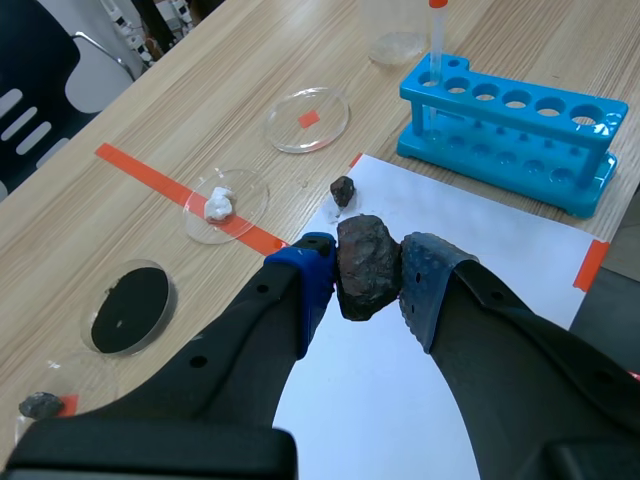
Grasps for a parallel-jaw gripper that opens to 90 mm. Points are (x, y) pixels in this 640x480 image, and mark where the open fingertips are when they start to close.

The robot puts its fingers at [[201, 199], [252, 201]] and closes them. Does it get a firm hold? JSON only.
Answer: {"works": true}

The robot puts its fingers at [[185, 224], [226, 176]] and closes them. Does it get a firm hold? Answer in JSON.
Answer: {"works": false, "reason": "misses"}

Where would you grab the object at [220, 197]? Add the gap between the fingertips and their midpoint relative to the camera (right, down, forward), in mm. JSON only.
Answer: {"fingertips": [[203, 206], [244, 206]], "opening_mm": 45, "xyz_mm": [-96, -39, 377]}

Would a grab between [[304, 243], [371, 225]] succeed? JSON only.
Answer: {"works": false, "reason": "misses"}

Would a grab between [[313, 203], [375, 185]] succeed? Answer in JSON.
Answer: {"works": true}

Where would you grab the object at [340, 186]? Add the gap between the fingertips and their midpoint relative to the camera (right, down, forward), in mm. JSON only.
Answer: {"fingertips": [[321, 203], [367, 187]], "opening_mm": 42, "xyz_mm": [18, -46, 346]}

